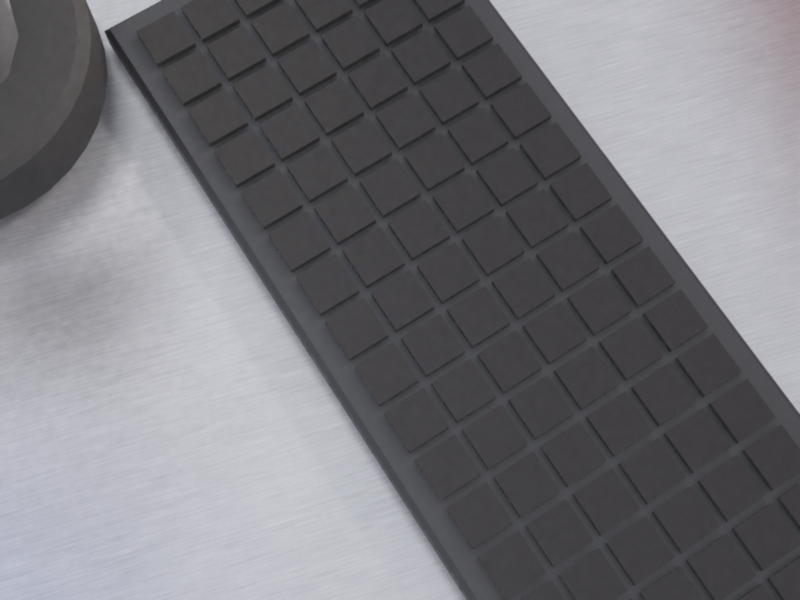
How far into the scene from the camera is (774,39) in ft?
1.543

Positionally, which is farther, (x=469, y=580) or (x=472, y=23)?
(x=472, y=23)

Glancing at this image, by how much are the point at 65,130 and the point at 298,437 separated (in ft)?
0.446

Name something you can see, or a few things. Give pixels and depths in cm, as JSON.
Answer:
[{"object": "keyboard", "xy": [483, 297], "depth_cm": 41.9}]

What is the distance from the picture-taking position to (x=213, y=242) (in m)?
0.442

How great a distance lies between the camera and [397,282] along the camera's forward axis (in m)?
0.420

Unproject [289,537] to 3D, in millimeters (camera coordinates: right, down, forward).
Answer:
(-38, 81, 411)

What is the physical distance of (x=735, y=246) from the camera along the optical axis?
1.458 feet

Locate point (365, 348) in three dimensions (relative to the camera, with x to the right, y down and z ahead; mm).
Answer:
(-12, 16, 413)

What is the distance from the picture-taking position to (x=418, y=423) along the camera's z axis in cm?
40.6

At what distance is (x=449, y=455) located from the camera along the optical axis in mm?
403

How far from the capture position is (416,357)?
41.3 cm

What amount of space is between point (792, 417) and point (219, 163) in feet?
0.721

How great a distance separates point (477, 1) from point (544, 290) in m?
0.118

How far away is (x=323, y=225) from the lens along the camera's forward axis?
42.9 cm

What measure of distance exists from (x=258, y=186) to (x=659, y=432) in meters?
0.164
